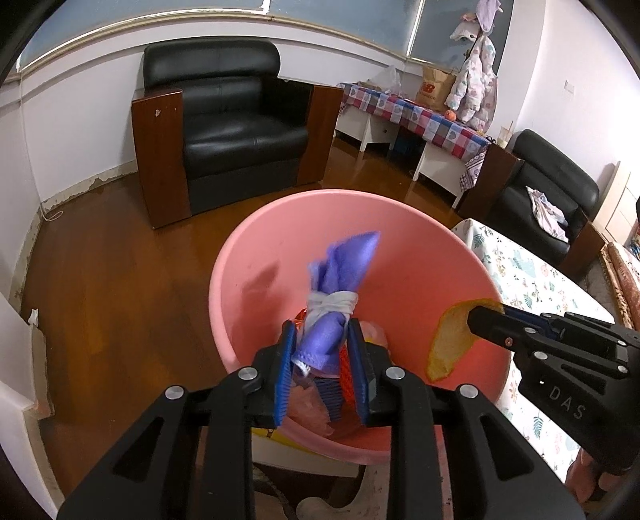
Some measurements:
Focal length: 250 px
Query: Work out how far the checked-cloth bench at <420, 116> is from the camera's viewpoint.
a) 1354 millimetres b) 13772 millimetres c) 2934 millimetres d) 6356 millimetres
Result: a
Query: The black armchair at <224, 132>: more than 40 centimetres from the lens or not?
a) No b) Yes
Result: b
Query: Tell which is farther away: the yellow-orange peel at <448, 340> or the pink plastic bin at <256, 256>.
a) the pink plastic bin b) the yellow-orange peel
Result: a
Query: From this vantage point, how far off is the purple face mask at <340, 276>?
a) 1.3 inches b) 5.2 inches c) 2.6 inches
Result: b
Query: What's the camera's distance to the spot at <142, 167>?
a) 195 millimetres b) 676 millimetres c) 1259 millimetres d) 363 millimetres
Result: b
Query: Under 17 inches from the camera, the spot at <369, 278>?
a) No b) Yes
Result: b
